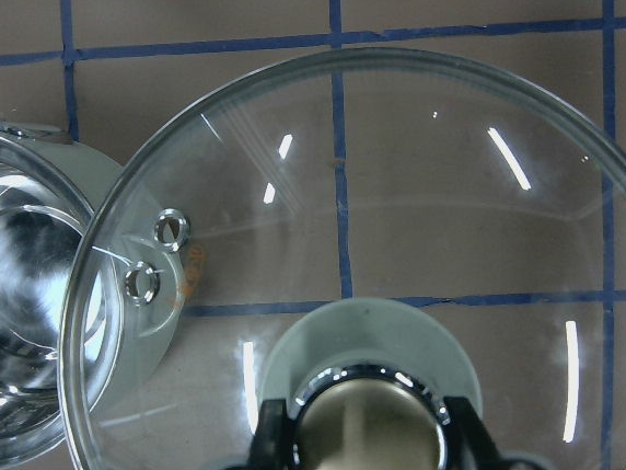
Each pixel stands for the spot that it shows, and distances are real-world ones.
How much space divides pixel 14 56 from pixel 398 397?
1.604ft

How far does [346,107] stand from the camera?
0.43m

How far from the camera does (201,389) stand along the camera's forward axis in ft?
1.34

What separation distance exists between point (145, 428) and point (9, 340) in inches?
5.99

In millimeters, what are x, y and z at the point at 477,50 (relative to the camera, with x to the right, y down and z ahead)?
(143, -159, 439)

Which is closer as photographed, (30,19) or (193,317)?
(193,317)

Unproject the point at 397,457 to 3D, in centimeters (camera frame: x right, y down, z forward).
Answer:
(2.2, 5.8, 13.2)

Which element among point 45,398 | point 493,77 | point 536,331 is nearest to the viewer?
point 493,77

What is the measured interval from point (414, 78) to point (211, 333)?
0.30m

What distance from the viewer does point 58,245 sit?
0.44 metres

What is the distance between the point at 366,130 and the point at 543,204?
168 millimetres

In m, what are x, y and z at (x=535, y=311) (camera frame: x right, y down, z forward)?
(0.200, 0.069, 0.450)

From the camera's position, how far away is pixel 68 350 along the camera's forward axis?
0.20 m

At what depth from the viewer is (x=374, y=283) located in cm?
46.0

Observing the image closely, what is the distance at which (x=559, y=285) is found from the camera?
1.467ft

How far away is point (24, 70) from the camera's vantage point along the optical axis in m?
0.47

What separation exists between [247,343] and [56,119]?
0.877 ft

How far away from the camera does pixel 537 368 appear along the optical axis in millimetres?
454

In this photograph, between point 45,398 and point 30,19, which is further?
point 30,19

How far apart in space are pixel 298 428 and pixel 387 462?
2.5cm

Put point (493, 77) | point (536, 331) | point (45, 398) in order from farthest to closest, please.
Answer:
1. point (536, 331)
2. point (45, 398)
3. point (493, 77)

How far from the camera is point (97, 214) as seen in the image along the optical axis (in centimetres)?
19.6
